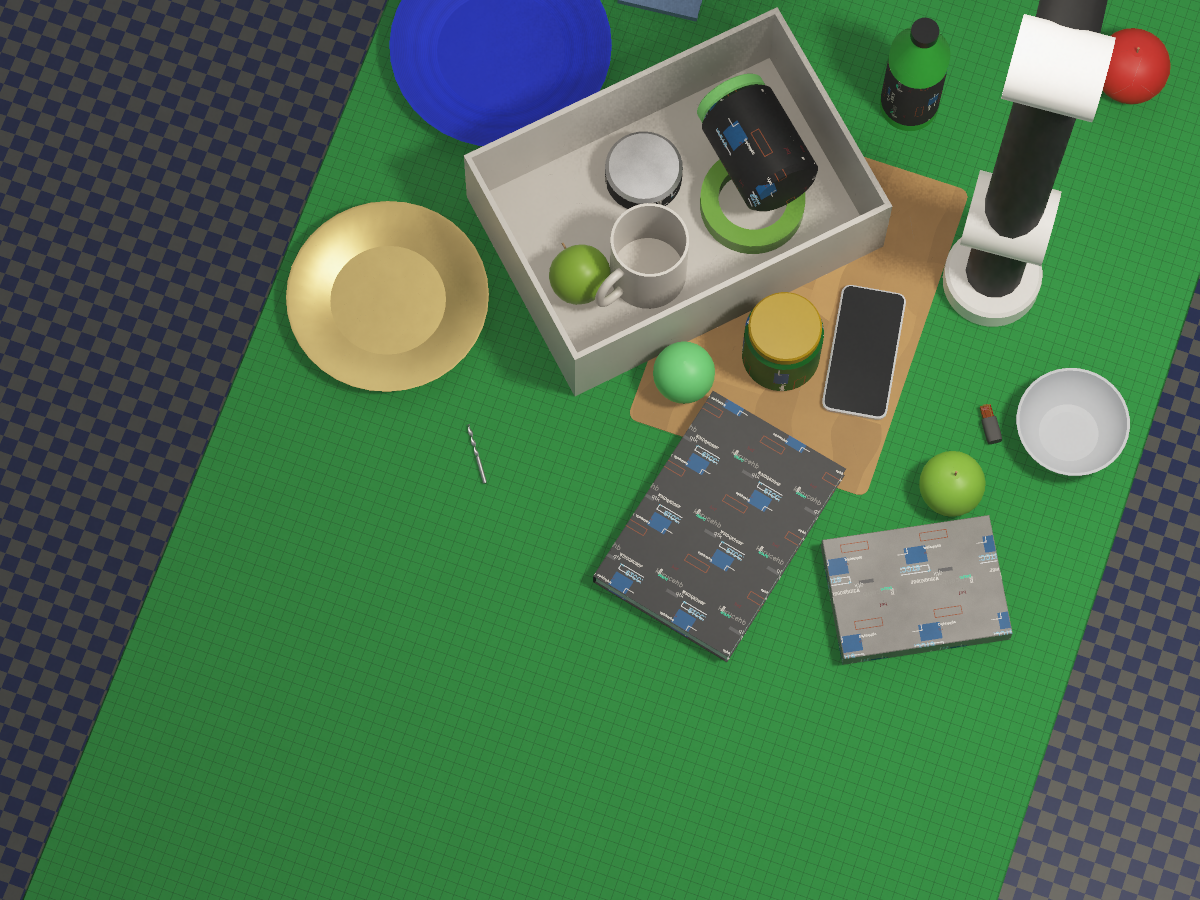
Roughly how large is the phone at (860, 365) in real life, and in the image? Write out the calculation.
Actual size ≈ 14.5 cm
Edge pixels: (852, 415), (875, 289)
Apparent size = √((875 - 852)² + (415 - 289)²) = 128 px
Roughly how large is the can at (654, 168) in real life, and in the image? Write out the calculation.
Actual size ≈ 8.4 cm
Edge pixels: (605, 172), (682, 166)
Apparent size = √((682 - 605)² + (172 - 166)²) = 77 px
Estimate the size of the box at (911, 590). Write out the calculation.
Actual size ≈ 18.2 cm
Edge pixels: (831, 602), (1000, 577)
Apparent size = √((1000 - 831)² + (602 - 577)²) = 171 px
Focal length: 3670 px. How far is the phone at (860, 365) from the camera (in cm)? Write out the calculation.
Distance = focal length · actual size / apparent size = 3670 · 14.5 / 128 = 415.7 cm
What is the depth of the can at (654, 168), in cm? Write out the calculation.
Distance = focal length · actual size / apparent size = 3670 · 8.4 / 77 = 400.4 cm
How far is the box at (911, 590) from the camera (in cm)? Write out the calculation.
Distance = focal length · actual size / apparent size = 3670 · 18.2 / 171 = 390.6 cm
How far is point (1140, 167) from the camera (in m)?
4.057
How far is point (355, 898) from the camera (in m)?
3.803
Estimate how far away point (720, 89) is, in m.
3.967
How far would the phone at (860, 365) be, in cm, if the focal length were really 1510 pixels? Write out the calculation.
Distance = focal length · actual size / apparent size = 1510 · 14.5 / 128 = 171.1 cm
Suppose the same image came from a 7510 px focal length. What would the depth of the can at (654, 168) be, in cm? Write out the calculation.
Distance = focal length · actual size / apparent size = 7510 · 8.4 / 77 = 819.3 cm
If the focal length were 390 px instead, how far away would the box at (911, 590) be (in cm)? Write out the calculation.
Distance = focal length · actual size / apparent size = 390 · 18.2 / 171 = 41.5 cm
